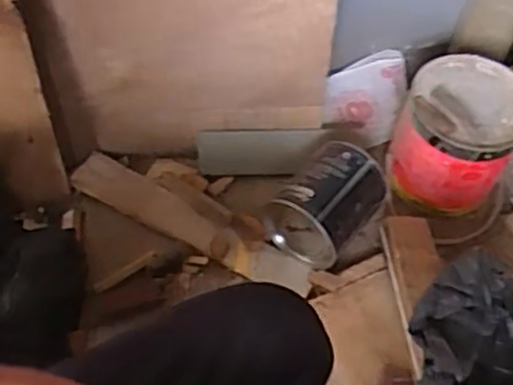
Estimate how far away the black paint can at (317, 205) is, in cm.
88.6
